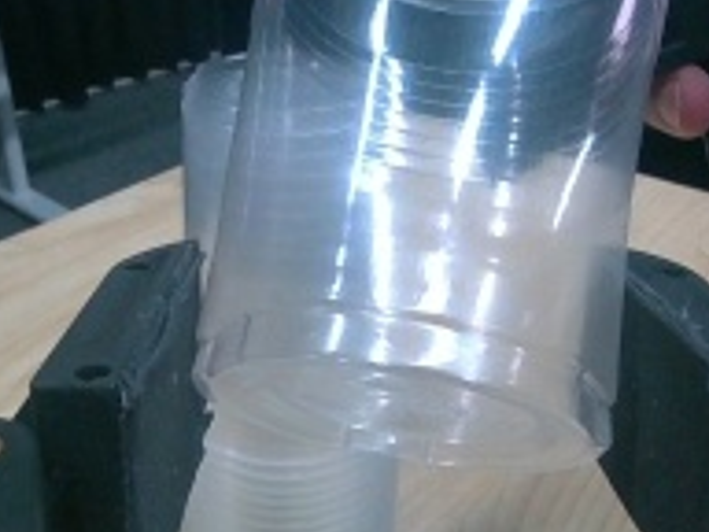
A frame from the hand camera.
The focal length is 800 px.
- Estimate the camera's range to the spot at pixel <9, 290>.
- Approximately 45.2 centimetres.
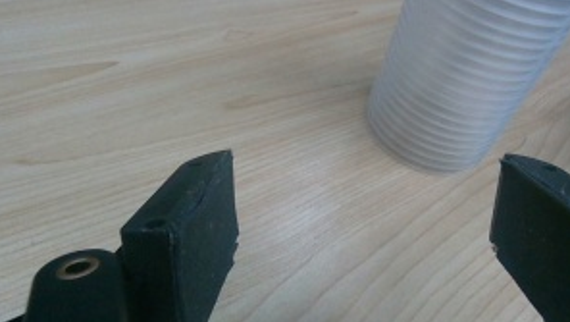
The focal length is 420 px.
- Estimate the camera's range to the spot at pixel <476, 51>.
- Approximately 15.6 centimetres.
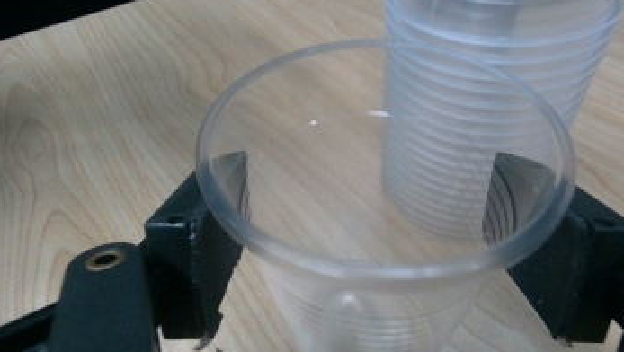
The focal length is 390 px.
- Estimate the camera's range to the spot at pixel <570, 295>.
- Approximately 7.0 centimetres.
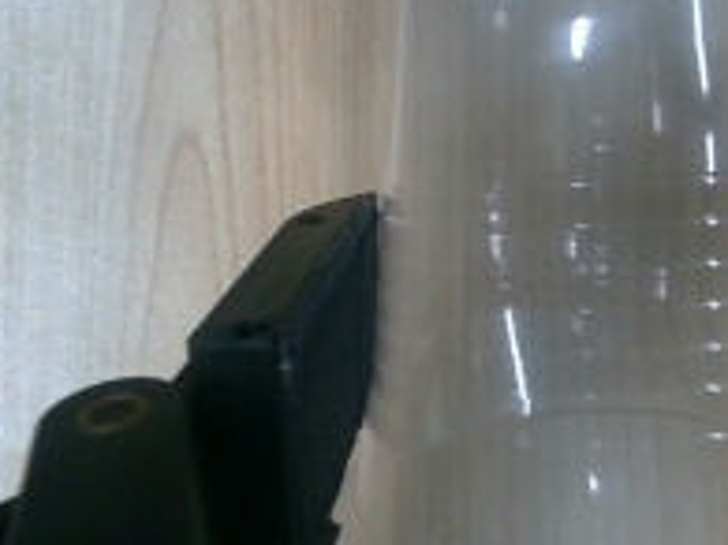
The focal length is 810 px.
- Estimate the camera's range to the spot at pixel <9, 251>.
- Approximately 18.6 centimetres.
